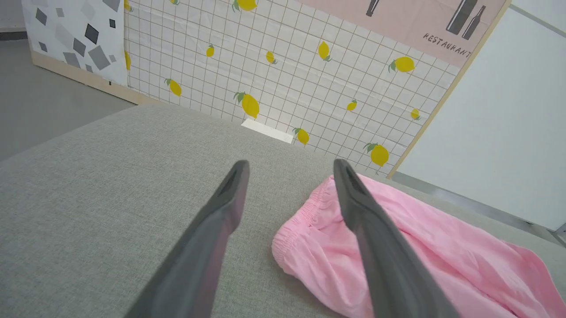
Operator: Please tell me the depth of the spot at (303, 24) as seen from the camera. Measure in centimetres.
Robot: It's about 75.7 cm away.
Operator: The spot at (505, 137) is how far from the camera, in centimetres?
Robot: It's 96.4 cm away.
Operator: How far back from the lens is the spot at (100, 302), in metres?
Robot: 0.150 m, roughly.
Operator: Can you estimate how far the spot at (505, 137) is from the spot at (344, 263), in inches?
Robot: ~49.5 in
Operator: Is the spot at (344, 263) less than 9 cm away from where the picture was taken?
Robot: nope
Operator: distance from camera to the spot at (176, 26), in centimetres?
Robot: Roughly 82.9 cm.
